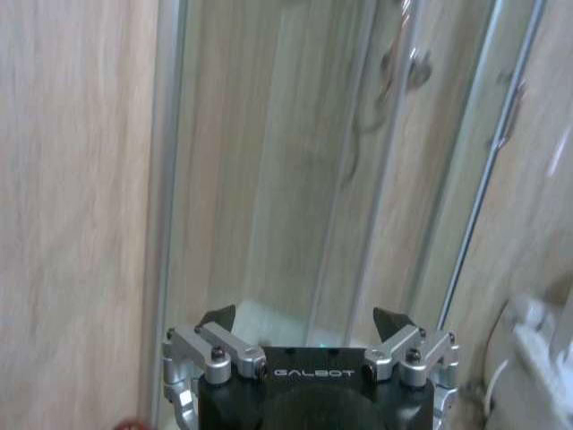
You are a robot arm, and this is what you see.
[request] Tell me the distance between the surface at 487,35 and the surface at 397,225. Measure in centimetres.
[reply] 62.8 cm
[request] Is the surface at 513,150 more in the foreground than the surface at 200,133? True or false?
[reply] false
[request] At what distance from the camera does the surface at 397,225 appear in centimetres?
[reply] 131.2 cm
